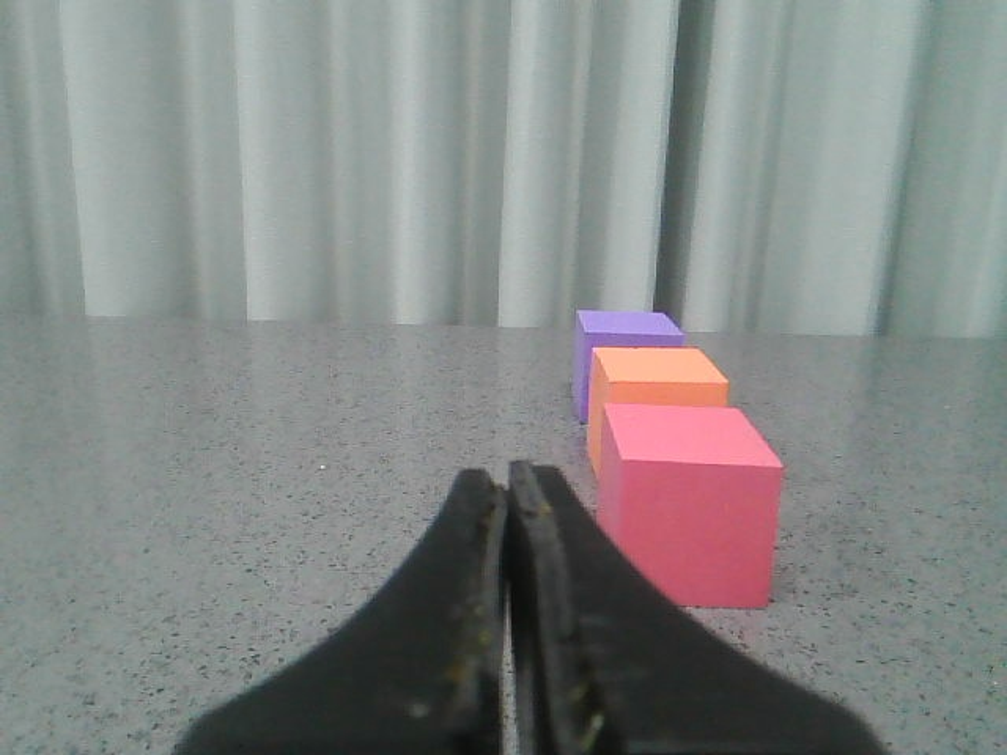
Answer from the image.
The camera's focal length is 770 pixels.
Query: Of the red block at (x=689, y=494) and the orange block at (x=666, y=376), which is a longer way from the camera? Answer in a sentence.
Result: As for the red block at (x=689, y=494) and the orange block at (x=666, y=376), the farther away is the orange block.
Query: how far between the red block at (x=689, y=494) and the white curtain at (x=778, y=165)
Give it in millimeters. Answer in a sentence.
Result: Between the red block at (x=689, y=494) and the white curtain at (x=778, y=165), the distance is 531 mm.
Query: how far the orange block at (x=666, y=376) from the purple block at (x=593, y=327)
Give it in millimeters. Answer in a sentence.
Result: The distance from the orange block at (x=666, y=376) to the purple block at (x=593, y=327) is 107 mm.
